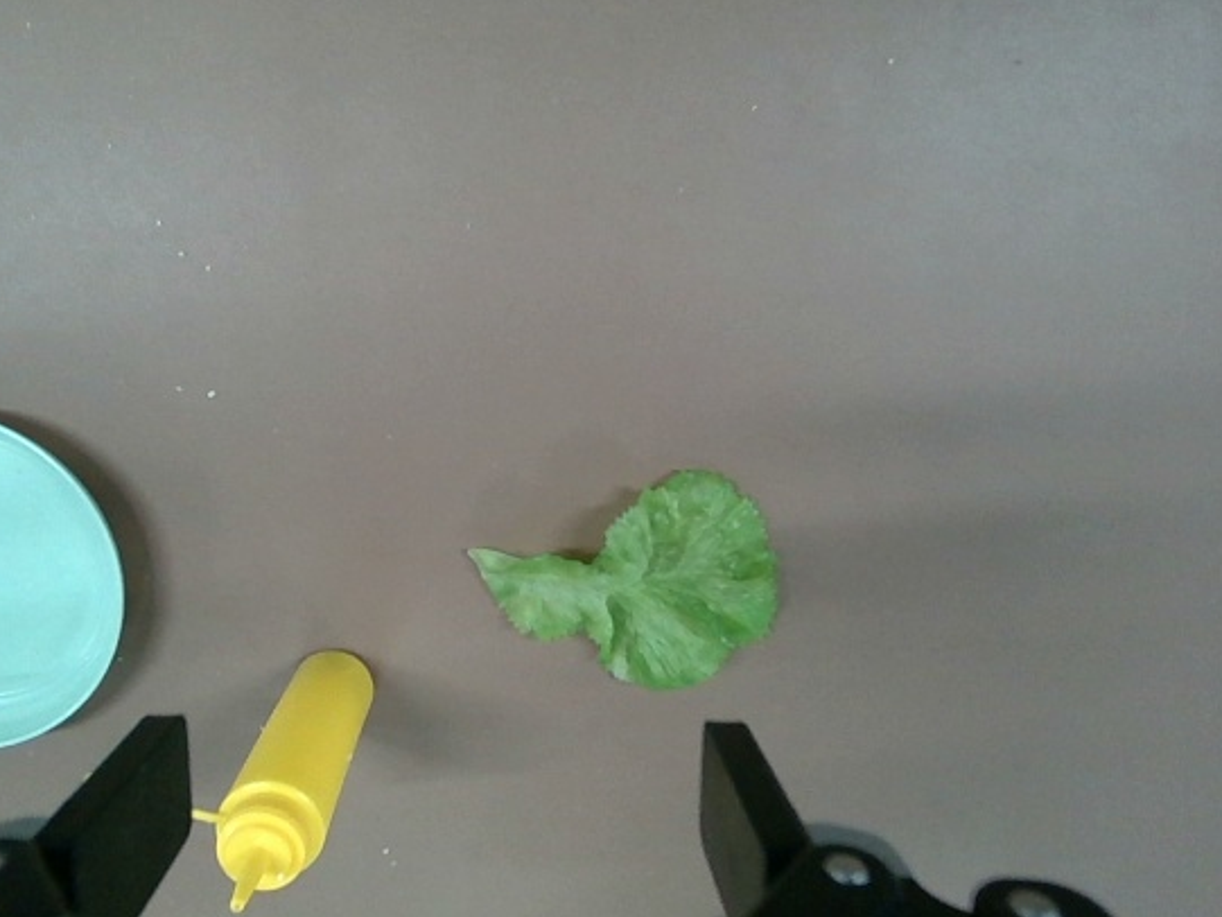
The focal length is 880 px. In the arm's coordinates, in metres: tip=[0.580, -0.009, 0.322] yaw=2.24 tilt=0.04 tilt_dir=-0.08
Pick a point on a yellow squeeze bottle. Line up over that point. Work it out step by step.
Yellow squeeze bottle: at (272, 821)
Where the gripper would land: (503, 445)
Offset right in the image ≈ -0.094 m
Offset up in the image ≈ -0.135 m
Image right, in the arm's axes = (cos(yaw), sin(yaw)) = (cos(2.24), sin(2.24)) = (-0.620, 0.784)
Image up, in the arm's axes = (-sin(yaw), cos(yaw)) = (-0.784, -0.620)
Move = offset right × image right + offset up × image up = -0.094 × (-0.620, 0.784) + (-0.135) × (-0.784, -0.620) = (0.164, 0.010) m
Target = tip + move = (0.580, -0.009) + (0.164, 0.010) = (0.744, 0.001) m
Distance to move = √(0.164² + 0.010²) = 0.164 m
Already lined up (within 0.02 m)? 0.164 ≥ 0.02, so no
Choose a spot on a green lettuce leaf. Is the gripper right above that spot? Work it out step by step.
Green lettuce leaf: at (678, 590)
Where the gripper would land: (503, 445)
Offset right in the image ≈ 0.098 m
Offset up in the image ≈ -0.081 m
Image right, in the arm's axes = (cos(yaw), sin(yaw)) = (cos(2.24), sin(2.24)) = (-0.620, 0.784)
Image up, in the arm's axes = (-sin(yaw), cos(yaw)) = (-0.784, -0.620)
Move = offset right × image right + offset up × image up = 0.098 × (-0.620, 0.784) + (-0.081) × (-0.784, -0.620) = (0.003, 0.127) m
Target = tip + move = (0.580, -0.009) + (0.003, 0.127) = (0.583, 0.118) m
Distance to move = √(0.003² + 0.127²) = 0.127 m
Lined up (within 0.02 m)? 0.127 ≥ 0.02, so no
